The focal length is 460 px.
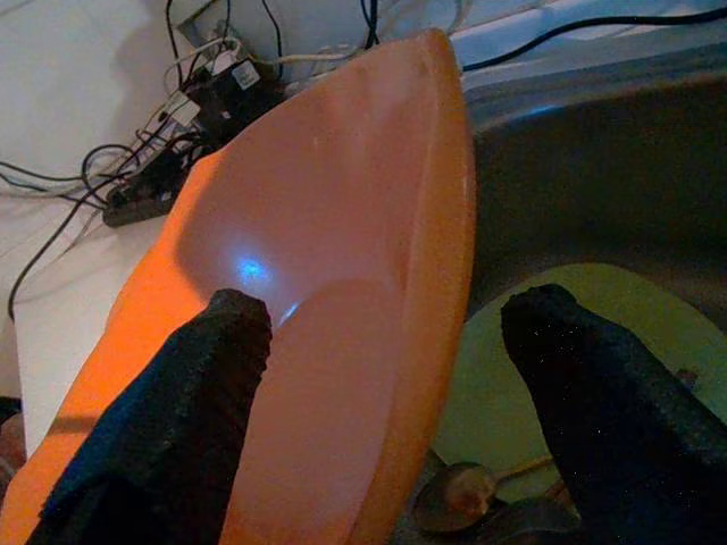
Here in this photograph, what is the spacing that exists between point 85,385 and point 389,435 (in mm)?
158

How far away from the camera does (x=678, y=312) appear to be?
333 millimetres

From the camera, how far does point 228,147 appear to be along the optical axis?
21.1cm

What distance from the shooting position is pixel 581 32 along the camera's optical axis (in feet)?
1.23

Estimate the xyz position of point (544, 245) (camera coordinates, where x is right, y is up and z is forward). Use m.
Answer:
(0.164, 0.016, 0.404)

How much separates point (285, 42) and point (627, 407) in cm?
73.5

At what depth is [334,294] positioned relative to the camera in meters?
0.18

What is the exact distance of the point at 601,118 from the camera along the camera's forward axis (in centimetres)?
31.8

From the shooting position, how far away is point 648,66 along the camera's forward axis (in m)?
0.30

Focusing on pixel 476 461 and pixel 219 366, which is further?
pixel 476 461

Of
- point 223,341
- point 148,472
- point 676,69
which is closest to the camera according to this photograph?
point 148,472

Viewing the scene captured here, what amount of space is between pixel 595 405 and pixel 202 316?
71 millimetres

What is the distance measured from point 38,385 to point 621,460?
473 millimetres

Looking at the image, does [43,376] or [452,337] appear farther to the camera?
[43,376]

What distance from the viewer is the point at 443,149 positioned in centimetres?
8.8

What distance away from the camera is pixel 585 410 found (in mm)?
73

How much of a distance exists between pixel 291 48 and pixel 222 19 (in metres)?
0.14

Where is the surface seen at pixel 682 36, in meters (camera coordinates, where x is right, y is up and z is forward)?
(0.219, 0.155, 0.305)

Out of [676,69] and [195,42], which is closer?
[676,69]

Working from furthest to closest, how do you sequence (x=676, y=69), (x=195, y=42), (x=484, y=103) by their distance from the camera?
(x=195, y=42)
(x=484, y=103)
(x=676, y=69)

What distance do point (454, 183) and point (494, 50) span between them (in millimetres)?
421

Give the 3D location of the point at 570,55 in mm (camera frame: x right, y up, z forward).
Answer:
(171, 172, 366)

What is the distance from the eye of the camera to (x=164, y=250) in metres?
0.21
